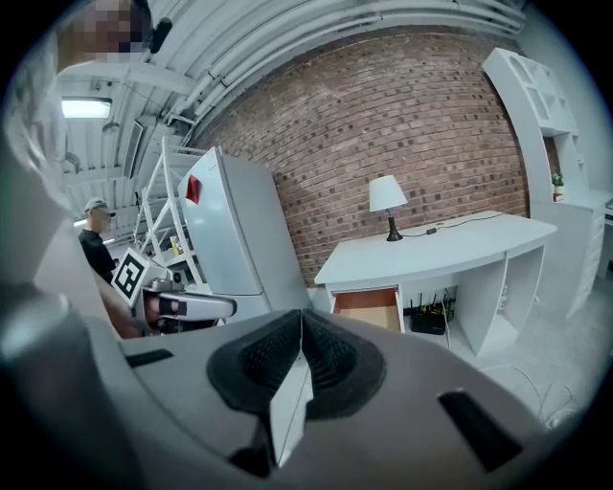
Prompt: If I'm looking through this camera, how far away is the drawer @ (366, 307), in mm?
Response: 648 mm

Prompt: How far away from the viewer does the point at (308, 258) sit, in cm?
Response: 127.5 cm

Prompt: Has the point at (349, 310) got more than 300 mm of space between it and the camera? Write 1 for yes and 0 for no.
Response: 1

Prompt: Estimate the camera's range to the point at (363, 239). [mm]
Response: 1007 mm

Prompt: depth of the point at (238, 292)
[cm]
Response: 80.7 cm

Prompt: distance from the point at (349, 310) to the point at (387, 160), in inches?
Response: 39.2 in

